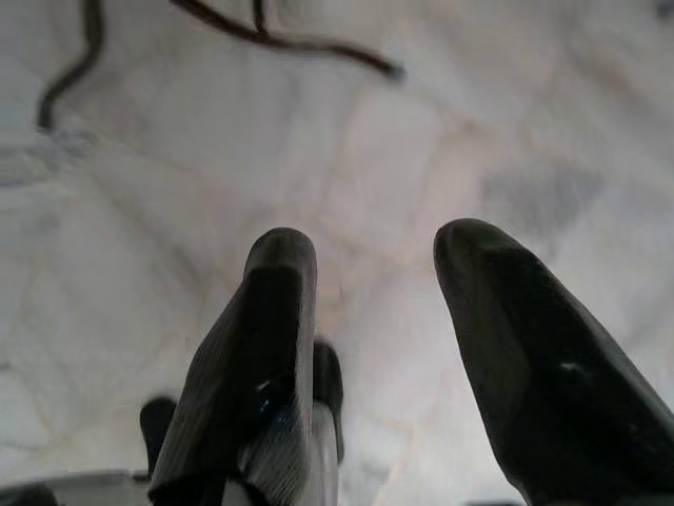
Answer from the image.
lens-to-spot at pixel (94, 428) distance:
69.2cm
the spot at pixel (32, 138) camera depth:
83.0cm
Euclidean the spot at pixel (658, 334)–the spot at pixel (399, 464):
43.4cm
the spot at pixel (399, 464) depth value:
63.9cm
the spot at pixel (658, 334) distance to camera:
63.8cm
